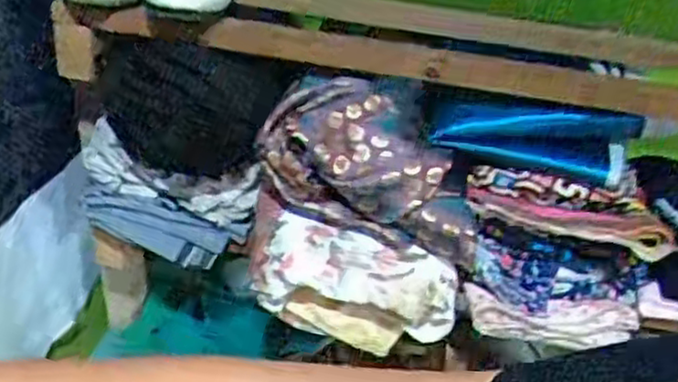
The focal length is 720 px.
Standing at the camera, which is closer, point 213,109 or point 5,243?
point 213,109

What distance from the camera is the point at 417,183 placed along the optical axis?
2.236ft

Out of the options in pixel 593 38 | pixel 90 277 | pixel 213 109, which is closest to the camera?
pixel 213 109

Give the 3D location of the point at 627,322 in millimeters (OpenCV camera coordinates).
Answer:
(299, 136, 746)

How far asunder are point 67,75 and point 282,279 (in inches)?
12.49

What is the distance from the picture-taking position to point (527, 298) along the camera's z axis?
29.11 inches

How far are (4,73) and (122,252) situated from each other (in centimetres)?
26.2

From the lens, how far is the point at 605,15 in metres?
0.835

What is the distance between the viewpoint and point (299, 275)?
692mm

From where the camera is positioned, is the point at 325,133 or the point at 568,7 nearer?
the point at 325,133

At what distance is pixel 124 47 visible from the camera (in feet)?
2.391

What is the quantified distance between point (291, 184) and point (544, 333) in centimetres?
30.4

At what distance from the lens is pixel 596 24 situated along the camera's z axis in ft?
2.778

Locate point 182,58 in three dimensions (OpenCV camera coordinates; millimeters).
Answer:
(-157, -133, 723)

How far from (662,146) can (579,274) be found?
0.213m

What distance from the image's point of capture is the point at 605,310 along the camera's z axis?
2.418ft

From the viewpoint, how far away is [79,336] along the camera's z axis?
3.424 ft

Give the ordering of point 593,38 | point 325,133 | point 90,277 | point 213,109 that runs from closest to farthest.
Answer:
point 325,133, point 213,109, point 593,38, point 90,277

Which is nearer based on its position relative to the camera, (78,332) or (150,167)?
(150,167)

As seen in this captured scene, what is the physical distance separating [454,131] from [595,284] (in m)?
0.219

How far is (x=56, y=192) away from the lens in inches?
37.59

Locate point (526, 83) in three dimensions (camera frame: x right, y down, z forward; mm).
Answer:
(181, -104, 695)

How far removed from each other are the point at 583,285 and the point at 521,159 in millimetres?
150
